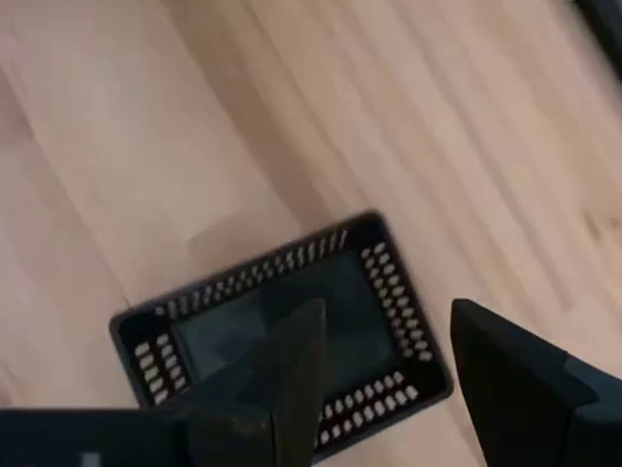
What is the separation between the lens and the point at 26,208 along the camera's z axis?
28.9 cm

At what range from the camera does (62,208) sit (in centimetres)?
29.0

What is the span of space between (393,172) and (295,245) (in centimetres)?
10.1

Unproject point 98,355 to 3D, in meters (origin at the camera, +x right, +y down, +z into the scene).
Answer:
(-0.130, 0.075, 0.281)

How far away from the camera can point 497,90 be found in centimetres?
31.7

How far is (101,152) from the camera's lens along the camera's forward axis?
295 millimetres

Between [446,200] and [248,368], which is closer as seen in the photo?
[248,368]

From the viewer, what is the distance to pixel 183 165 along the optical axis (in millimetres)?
298

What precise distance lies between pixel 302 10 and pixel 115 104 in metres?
0.143

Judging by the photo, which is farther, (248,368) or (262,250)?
(262,250)

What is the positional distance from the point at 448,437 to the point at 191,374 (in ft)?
0.569

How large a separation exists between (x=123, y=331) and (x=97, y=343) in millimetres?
65

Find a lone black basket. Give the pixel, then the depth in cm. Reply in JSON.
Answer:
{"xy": [353, 307], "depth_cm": 29.1}

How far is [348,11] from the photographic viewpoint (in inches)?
12.48

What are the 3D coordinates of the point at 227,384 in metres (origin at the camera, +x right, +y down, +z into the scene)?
(-0.012, 0.022, 0.065)

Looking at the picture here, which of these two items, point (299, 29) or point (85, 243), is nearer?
point (85, 243)

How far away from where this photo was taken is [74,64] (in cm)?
30.1

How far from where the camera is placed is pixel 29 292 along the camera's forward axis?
283 millimetres
